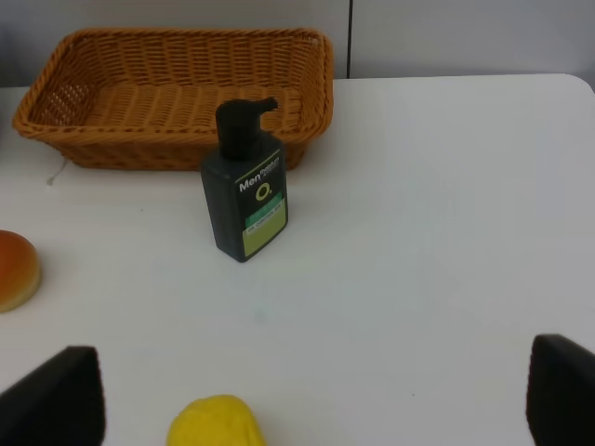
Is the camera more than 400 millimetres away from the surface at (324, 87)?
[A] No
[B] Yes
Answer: [B] Yes
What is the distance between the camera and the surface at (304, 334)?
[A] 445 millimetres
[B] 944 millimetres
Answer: [A] 445 millimetres
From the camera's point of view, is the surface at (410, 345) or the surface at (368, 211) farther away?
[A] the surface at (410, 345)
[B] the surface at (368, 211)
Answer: [B] the surface at (368, 211)
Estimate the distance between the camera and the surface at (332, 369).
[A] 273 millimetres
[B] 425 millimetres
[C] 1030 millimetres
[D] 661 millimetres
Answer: [B] 425 millimetres
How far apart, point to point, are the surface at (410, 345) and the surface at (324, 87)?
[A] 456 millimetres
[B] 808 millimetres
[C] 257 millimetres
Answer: [C] 257 millimetres
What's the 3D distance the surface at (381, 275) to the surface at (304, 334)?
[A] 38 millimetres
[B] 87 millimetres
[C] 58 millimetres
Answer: [B] 87 millimetres
